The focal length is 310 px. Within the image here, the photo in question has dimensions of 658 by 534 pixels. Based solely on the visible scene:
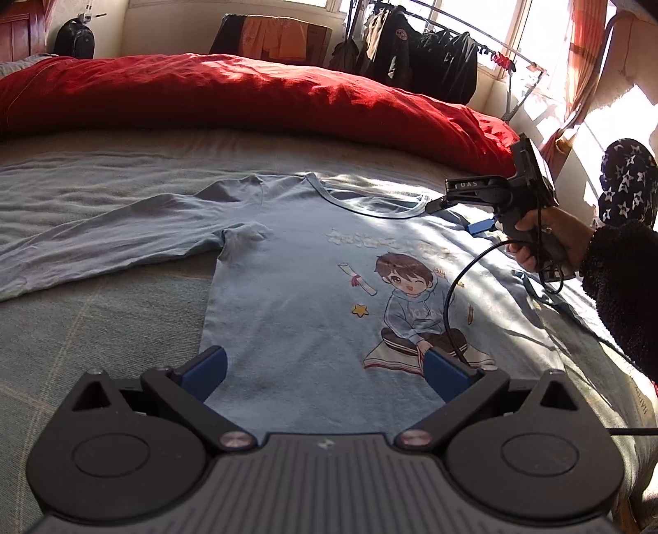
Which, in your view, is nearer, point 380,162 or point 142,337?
point 142,337

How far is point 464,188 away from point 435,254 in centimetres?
9.5

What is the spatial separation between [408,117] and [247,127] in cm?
37.5

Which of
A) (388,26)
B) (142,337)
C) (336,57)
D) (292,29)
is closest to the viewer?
(142,337)

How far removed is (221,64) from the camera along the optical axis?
2.134 feet

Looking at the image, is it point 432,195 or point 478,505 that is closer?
point 478,505

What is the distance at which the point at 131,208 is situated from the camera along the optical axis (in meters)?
0.301

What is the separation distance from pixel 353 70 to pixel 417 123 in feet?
3.989

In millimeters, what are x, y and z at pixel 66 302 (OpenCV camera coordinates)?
(-221, 21, 192)

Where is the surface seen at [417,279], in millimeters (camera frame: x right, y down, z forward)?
(96, 2, 313)

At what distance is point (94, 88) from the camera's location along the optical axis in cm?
45.0

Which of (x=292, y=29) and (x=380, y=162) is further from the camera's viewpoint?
(x=292, y=29)

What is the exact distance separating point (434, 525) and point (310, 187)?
16.88 inches

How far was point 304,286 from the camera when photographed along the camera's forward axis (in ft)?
0.886

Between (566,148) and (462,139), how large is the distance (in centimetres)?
140.7

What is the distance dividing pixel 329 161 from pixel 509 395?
53.7 cm

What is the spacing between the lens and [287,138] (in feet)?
1.979

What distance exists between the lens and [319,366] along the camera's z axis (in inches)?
8.40

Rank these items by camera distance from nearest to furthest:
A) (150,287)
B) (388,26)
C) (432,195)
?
(150,287) < (432,195) < (388,26)

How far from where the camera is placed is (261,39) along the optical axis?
1264 mm

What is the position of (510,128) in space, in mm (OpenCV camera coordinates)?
(630, -511, 819)

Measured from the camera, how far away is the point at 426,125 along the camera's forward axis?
0.662m

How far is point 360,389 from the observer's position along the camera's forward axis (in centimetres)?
20.7
